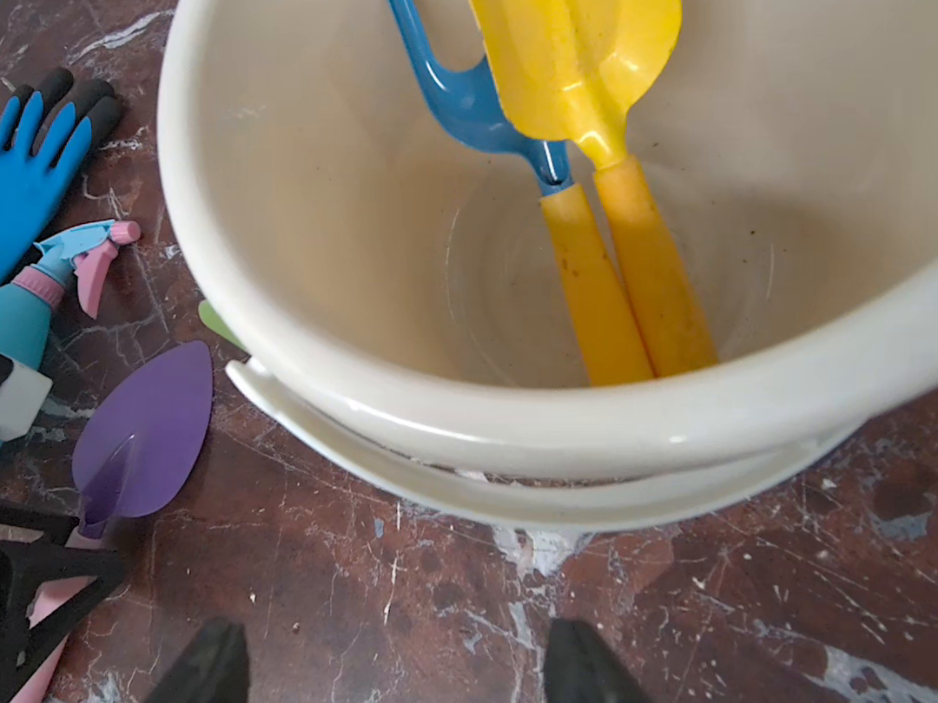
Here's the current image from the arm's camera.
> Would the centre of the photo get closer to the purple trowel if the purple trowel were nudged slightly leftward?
no
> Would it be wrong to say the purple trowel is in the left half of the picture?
no
